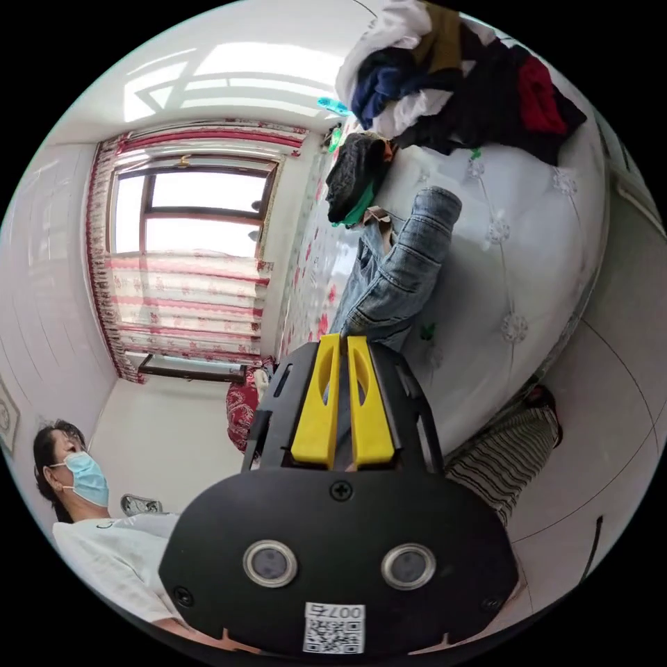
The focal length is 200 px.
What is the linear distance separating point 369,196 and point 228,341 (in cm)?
250.5

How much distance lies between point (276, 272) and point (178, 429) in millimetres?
2504

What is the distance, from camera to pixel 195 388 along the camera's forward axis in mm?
2602

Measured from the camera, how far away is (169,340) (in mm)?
2143

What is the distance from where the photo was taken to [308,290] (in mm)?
1256

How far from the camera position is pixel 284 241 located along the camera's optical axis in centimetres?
197.2

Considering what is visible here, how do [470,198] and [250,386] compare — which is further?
[250,386]

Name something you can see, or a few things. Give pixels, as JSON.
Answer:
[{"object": "jeans", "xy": [396, 274]}, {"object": "striped slipper", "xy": [541, 398]}]

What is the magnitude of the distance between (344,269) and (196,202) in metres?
2.377

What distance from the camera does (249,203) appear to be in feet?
6.059

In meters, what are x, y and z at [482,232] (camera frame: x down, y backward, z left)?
(-0.155, -0.208, -0.210)

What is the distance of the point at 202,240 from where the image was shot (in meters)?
1.851

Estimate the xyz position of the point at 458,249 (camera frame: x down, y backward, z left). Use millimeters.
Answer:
(-143, -253, -191)

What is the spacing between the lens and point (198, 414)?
232.0 centimetres

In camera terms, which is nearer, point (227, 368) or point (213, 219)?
point (213, 219)

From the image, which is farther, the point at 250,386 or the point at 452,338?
the point at 250,386

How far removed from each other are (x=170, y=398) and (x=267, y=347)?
5.914ft

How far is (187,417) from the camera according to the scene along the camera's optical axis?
2208 millimetres
